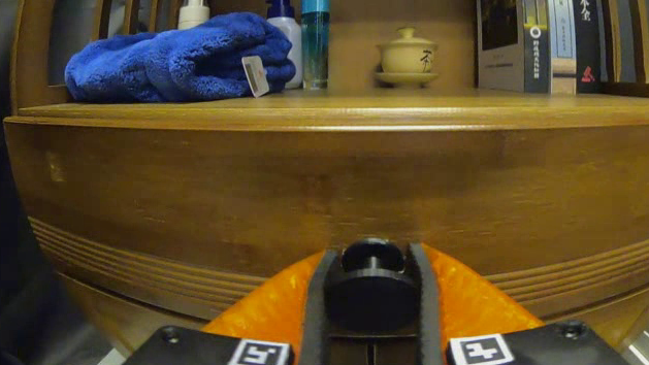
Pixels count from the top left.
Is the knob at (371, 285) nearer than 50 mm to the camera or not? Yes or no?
No.

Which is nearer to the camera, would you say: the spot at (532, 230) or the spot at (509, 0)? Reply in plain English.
That's the spot at (532, 230).

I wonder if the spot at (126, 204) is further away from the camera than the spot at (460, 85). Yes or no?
No.

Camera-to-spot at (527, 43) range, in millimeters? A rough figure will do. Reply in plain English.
I'd estimate 278 mm.

